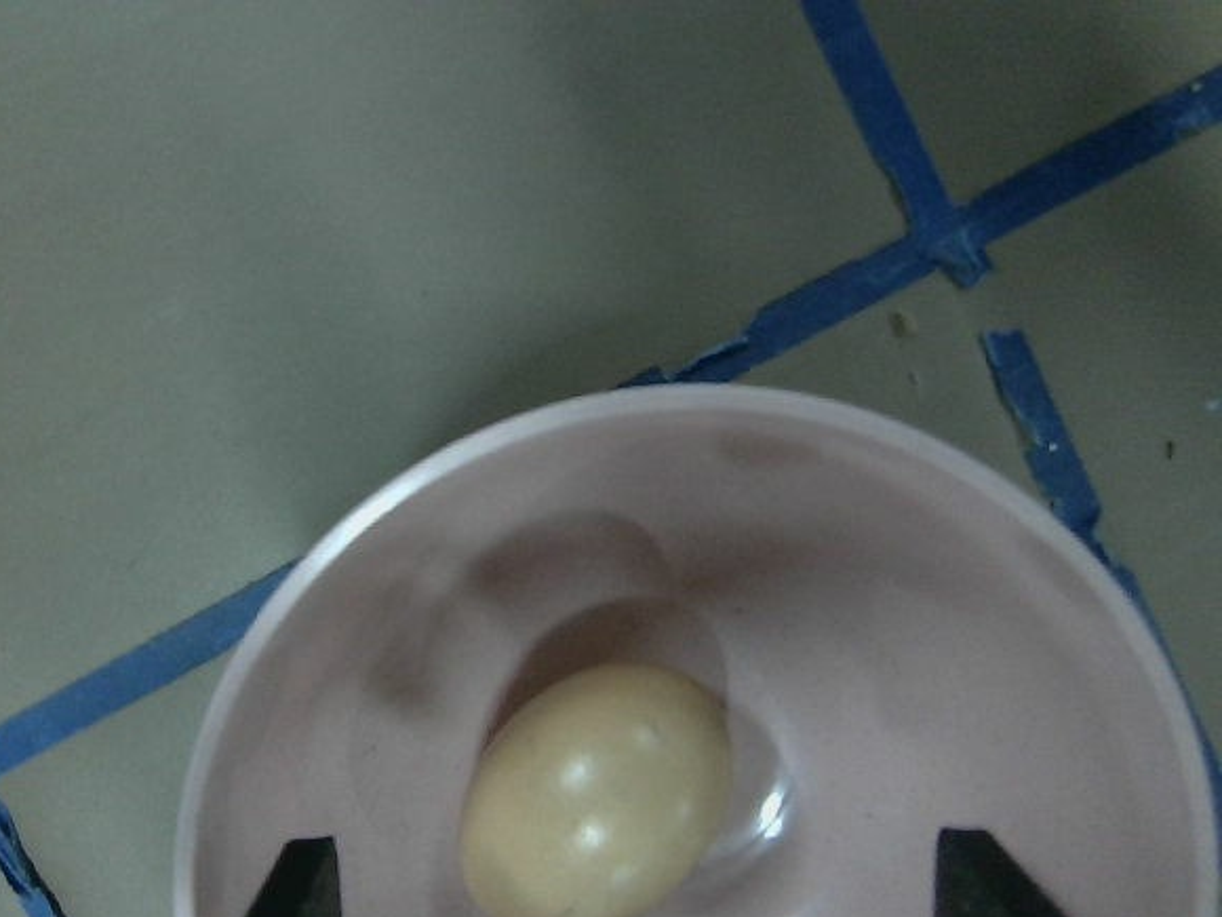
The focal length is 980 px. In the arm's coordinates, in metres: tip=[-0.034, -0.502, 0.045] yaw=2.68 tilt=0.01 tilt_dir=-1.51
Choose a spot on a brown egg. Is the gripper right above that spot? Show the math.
Brown egg: pixel (595, 797)
Going straight down, the gripper lands at: (624, 825)
Gap right in the image ≈ -0.005 m
Gap up in the image ≈ 0.005 m
Image right, in the arm's axes = (cos(yaw), sin(yaw)) = (cos(2.68), sin(2.68)) = (-0.895, 0.445)
Image up, in the arm's axes = (-sin(yaw), cos(yaw)) = (-0.445, -0.895)
Move = gap right * image right + gap up * image up = -0.005 * (-0.895, 0.445) + 0.005 * (-0.445, -0.895) = (0.002, -0.007) m
Target = tip + move = (-0.034, -0.502) + (0.002, -0.007) = (-0.032, -0.509) m
Distance to move = sqrt(0.002^2 + (-0.007)^2) = 0.007 m
Lined up (within 0.02 m)? 0.007 < 0.02, so yes
